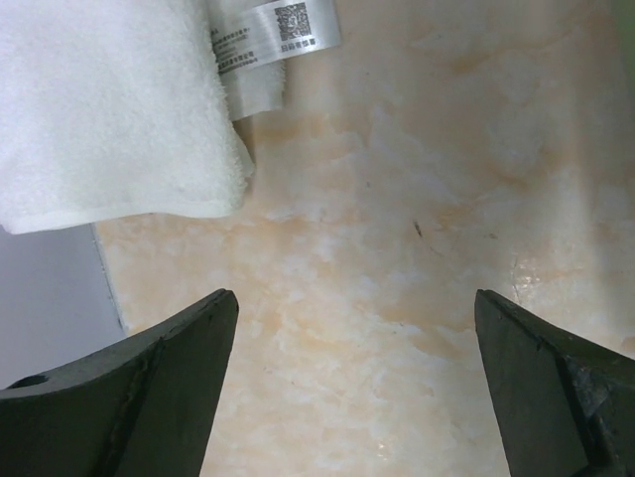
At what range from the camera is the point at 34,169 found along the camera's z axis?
242mm

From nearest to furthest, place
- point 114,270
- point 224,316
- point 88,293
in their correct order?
1. point 224,316
2. point 114,270
3. point 88,293

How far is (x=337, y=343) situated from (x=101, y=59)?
0.19 meters

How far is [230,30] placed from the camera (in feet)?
0.69

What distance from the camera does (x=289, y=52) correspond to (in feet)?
0.68

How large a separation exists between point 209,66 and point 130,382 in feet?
0.51

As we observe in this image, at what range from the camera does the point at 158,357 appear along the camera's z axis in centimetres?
9.2

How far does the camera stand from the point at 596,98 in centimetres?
17.6

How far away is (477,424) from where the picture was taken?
0.780 ft

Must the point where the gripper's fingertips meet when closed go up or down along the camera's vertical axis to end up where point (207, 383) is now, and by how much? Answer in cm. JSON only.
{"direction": "down", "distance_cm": 2.0}

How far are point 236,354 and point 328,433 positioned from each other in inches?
3.09

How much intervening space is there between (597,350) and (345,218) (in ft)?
0.51

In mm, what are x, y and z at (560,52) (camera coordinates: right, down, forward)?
(105, -81, 176)

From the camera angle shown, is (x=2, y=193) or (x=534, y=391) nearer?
(x=534, y=391)

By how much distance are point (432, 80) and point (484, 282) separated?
104 millimetres

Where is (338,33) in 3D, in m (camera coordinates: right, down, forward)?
(0.011, -0.099, 0.206)

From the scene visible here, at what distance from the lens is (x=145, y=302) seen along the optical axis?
0.977 ft

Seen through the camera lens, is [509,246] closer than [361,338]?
Yes

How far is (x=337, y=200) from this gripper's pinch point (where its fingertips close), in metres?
0.09

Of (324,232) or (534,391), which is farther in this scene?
(324,232)

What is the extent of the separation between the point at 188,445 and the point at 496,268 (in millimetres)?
164

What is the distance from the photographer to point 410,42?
0.645ft

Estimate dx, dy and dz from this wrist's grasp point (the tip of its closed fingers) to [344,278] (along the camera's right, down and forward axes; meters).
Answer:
(0.003, 0.003, 0.093)

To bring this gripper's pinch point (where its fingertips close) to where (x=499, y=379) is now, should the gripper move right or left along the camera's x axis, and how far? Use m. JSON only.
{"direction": "right", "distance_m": 0.038}

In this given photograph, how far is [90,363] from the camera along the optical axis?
0.09 metres

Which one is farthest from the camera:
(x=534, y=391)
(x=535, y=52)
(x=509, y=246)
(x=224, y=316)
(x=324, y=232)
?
(x=324, y=232)

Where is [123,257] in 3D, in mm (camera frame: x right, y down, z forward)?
(-127, 13, 293)
